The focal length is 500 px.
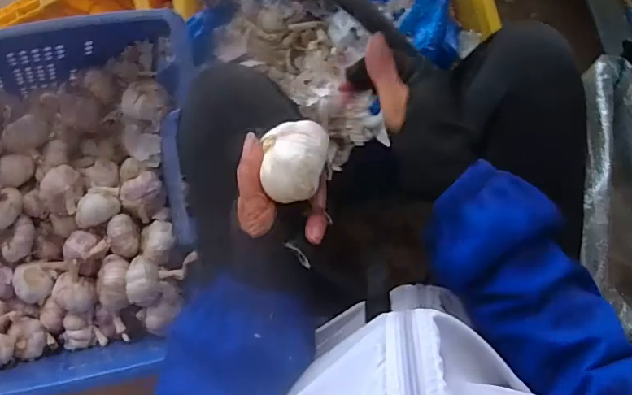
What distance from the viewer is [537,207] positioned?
0.339m

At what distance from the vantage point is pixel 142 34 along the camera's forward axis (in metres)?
0.542

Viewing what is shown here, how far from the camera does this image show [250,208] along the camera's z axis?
0.341m

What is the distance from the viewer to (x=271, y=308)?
13.74 inches

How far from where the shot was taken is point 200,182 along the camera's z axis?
496 millimetres

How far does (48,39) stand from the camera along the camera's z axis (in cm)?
48.9

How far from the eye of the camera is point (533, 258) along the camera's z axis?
322 millimetres

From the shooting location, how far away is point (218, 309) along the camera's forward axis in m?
0.347

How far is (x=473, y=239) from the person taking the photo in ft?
1.085
